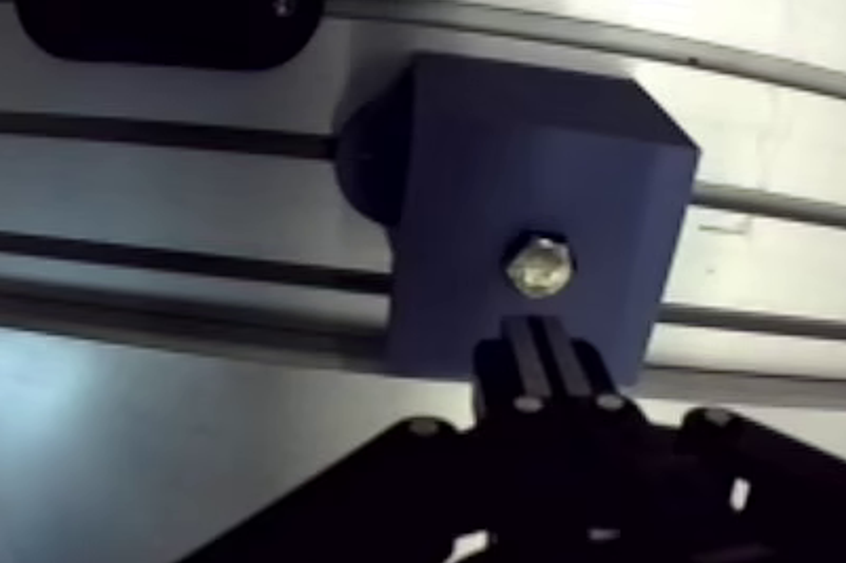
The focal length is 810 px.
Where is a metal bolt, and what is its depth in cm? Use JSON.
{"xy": [543, 262], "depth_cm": 20.7}
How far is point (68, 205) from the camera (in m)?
0.284
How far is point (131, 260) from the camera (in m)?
0.297
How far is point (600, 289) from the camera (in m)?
0.212
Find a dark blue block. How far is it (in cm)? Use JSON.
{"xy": [498, 152], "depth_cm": 19.6}
